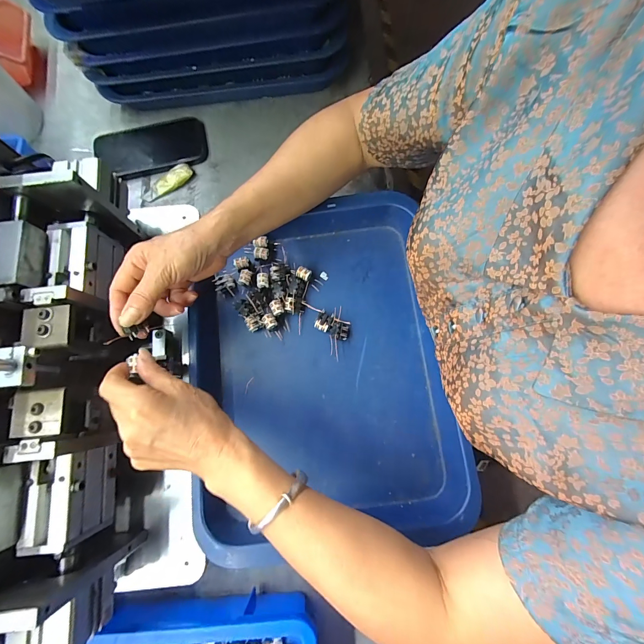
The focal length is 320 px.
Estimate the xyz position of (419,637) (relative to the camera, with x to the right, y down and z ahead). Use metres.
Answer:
(0.063, 0.203, 0.208)

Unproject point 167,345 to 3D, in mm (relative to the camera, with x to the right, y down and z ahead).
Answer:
(-177, 28, 371)

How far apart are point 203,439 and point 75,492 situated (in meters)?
0.119

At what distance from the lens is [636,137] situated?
142 millimetres

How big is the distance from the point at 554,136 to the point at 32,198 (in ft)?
1.412

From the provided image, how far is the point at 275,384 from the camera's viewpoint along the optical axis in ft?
1.273

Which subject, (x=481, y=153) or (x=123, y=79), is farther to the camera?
(x=123, y=79)

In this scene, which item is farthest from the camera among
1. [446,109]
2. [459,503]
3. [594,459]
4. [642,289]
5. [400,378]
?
[400,378]

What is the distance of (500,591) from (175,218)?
0.498m

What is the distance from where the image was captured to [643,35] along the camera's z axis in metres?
0.143

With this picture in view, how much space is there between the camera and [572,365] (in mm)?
179

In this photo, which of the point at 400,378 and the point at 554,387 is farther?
the point at 400,378

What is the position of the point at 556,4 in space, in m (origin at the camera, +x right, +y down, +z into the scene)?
(0.118, -0.160, 0.160)

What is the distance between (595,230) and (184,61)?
533 millimetres

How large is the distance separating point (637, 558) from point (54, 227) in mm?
490

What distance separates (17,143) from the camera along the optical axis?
0.438 metres

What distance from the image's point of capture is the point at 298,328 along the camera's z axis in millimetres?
400

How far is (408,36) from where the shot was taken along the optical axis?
1434 millimetres

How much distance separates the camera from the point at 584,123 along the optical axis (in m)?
0.163

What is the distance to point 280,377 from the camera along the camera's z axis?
1.280ft

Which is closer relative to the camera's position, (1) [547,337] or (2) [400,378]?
(1) [547,337]

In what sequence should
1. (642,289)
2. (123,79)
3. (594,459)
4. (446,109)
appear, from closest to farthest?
(642,289) → (594,459) → (446,109) → (123,79)

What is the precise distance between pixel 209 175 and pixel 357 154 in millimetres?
263
